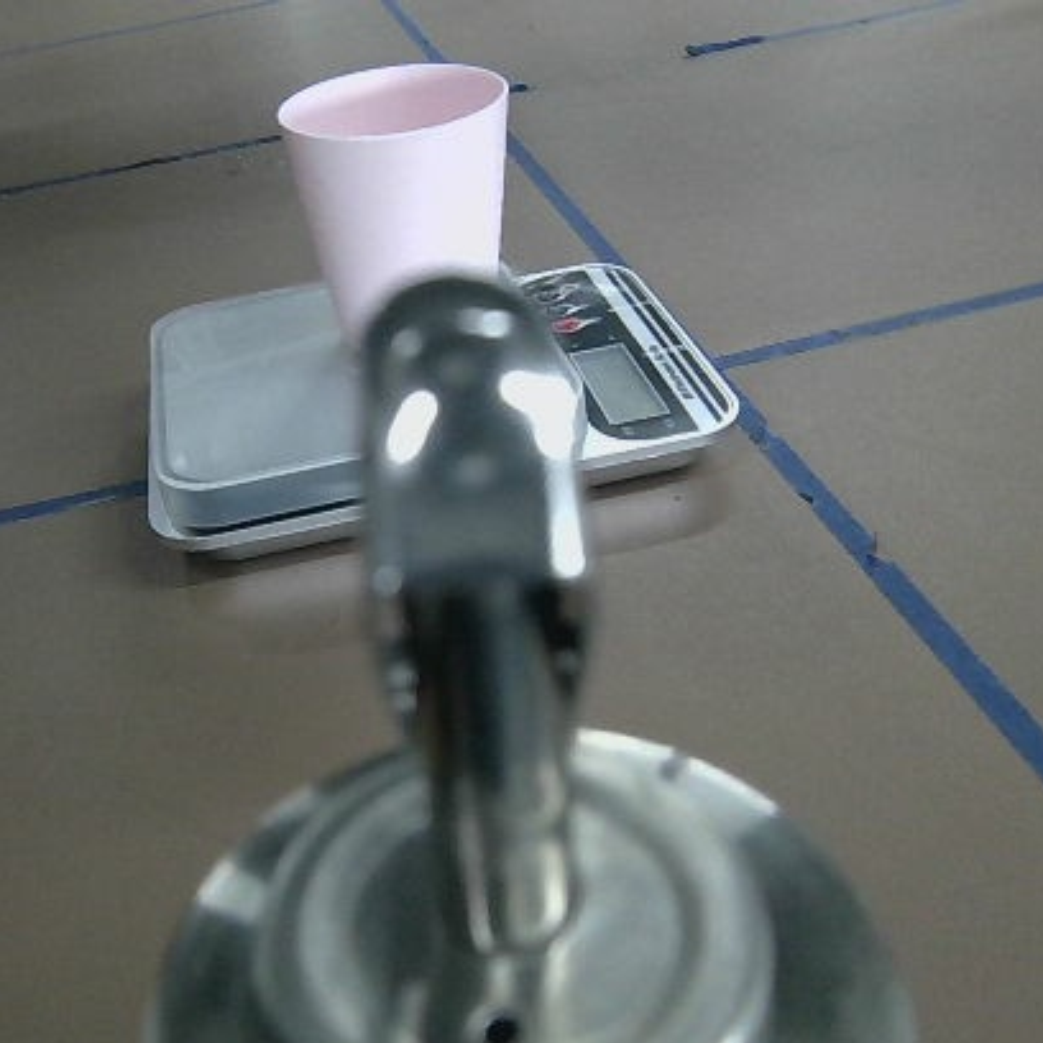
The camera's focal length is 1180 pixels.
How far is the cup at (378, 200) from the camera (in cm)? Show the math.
Physical span ≈ 6.7 cm
Endpoints: (307, 222), (503, 164)
Span in the image = √((503 - 307)² + (222 - 164)²) = 204 px
Distance = focal length · physical span / span in the image = 1180 · 6.7 / 204 = 38.8 cm
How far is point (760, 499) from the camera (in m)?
0.397
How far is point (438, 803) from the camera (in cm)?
13.7
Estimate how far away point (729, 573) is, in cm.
36.9
